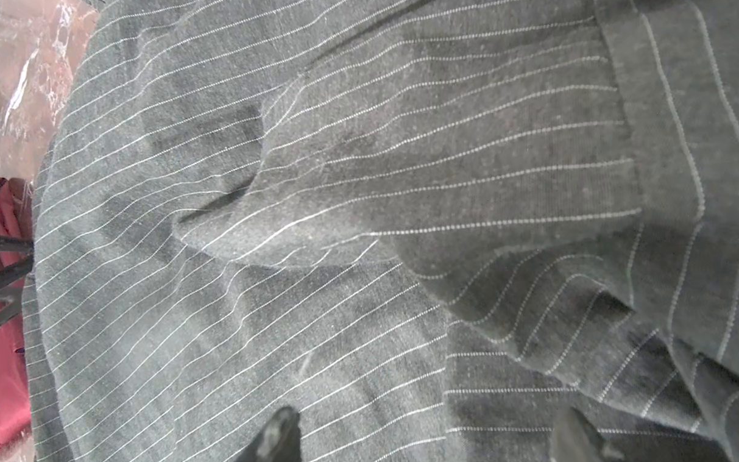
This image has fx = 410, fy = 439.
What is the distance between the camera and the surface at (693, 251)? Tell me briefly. The surface at (693, 251) sits about 95 mm away.
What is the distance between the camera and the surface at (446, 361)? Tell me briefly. The surface at (446, 361) sits about 179 mm away.
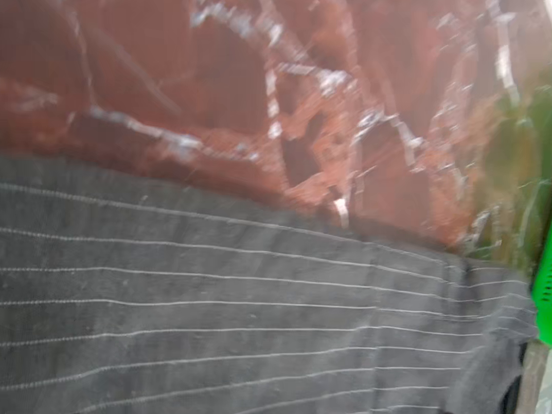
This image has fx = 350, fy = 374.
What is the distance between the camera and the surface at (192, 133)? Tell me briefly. The surface at (192, 133) sits about 144 mm away.
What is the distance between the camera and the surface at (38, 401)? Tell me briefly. The surface at (38, 401) sits about 98 mm away.
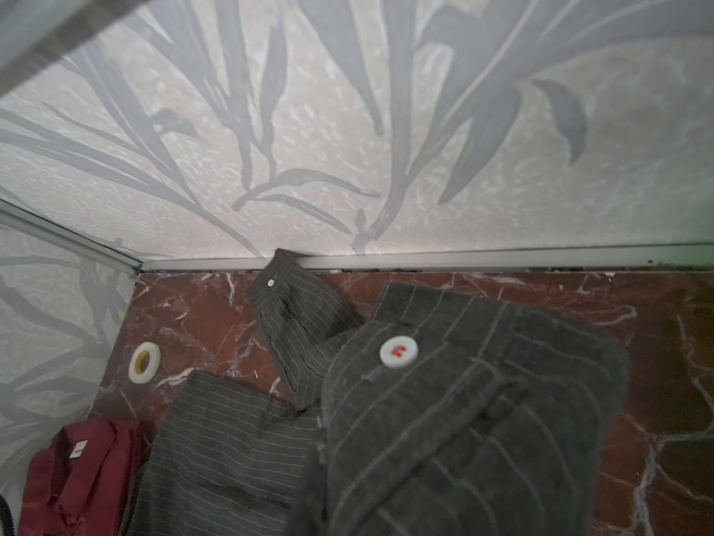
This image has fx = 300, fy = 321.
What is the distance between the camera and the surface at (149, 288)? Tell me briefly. The surface at (149, 288) sits about 625 mm away.
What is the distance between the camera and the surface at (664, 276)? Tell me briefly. The surface at (664, 276) sits about 331 mm away.
